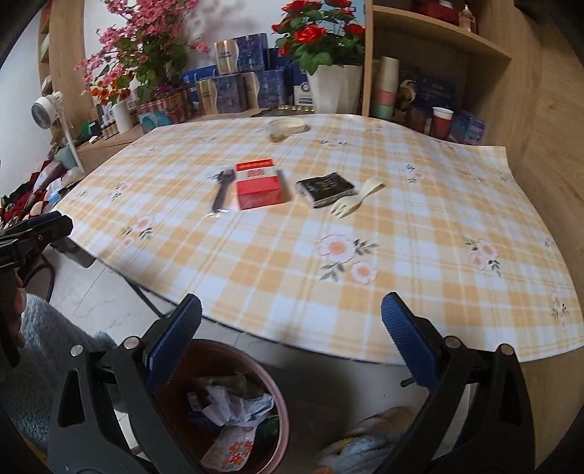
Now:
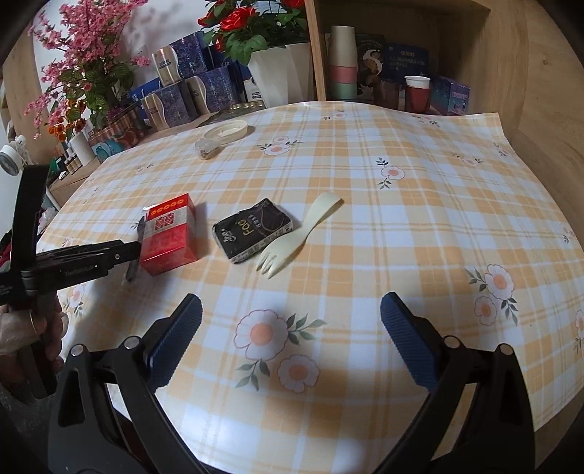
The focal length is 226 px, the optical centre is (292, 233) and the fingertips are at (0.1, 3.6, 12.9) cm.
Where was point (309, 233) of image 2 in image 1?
[364, 198]
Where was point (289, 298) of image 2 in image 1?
[354, 230]
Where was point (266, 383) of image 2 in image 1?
[342, 277]
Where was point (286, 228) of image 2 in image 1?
[350, 191]
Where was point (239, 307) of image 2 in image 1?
[319, 232]
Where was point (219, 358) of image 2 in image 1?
[306, 261]
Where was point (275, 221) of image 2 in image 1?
[344, 185]
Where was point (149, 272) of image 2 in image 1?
[240, 205]
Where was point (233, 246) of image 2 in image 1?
[316, 195]
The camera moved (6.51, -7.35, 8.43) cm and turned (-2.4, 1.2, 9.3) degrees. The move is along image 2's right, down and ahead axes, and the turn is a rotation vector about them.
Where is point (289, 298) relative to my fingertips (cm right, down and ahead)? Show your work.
In image 1: (354, 230)
Lens distortion: small
Without the rotation = (354, 230) rotated by (2.4, -1.2, -9.3) degrees = (347, 211)
Shift in y = 211 - 298 = -87 px
Pixels from centre = 211 - 233 = -22 px
Depth = (focal length * move down - pixels from centre * move ahead) / shift = (226 * (-7.35) - (-22) * 8.43) / (-87) = (-1661.1 - (-185.46)) / (-87) = -1475.64 / (-87) = 17.0 cm
Right of the camera = (x - centre x) * depth / focal length = (289 - 292) * 17.0 / 226 = -0.2 cm
Down from the camera = (y - centre y) * depth / focal length = (298 - 233) * 17.0 / 226 = 4.9 cm
From the fingertips = (right, down, depth) - fingertips = (-0.2, 4.9, 17.0) - (0.1, 3.6, 12.9) = (-0.3, 1.3, 4.1) cm
Between the fingers? no
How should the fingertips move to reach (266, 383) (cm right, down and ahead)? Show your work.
In image 1: (342, 277)
Lens distortion: too large to triangulate
Depth ≈ 12.3 cm
Right of the camera ≈ -1.7 cm
Down from the camera ≈ 9.8 cm
From the fingertips = (right, down, depth) - fingertips = (-1.7, 9.8, 12.3) - (0.1, 3.6, 12.9) = (-1.8, 6.2, -0.6) cm
Between the fingers? no
